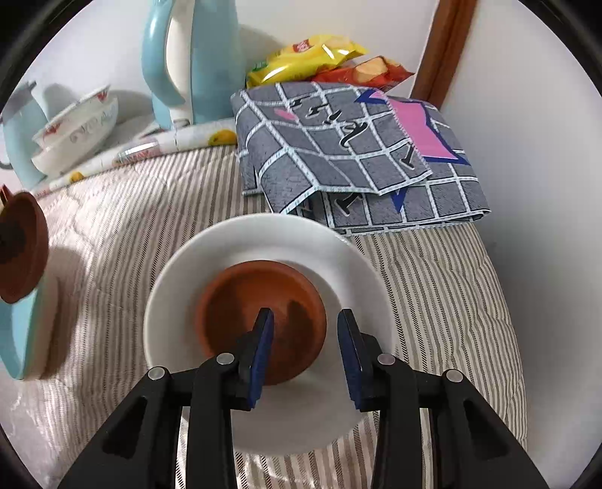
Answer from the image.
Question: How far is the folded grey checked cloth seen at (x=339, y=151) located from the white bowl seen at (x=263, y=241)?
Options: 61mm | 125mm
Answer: 125mm

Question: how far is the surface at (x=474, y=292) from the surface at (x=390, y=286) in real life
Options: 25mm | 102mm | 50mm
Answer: 102mm

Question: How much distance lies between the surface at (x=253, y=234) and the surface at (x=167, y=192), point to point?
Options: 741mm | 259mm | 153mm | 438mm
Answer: 153mm

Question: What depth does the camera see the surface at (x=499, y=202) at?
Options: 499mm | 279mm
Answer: 279mm

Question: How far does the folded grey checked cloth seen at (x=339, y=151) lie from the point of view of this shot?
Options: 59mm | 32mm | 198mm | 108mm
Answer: 198mm

